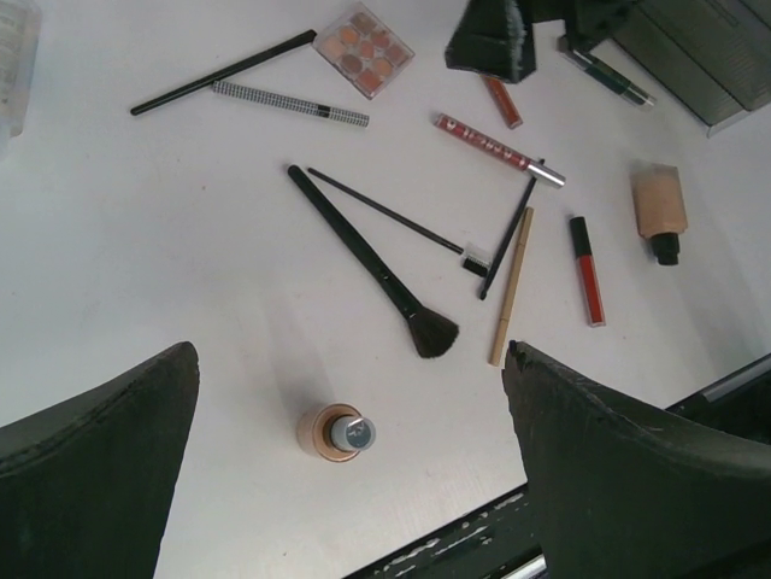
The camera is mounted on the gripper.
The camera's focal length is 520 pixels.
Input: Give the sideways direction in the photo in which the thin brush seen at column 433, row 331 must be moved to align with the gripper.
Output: left
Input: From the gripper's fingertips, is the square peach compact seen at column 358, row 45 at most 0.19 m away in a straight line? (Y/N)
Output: N
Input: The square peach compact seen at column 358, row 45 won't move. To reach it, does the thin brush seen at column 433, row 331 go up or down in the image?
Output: up
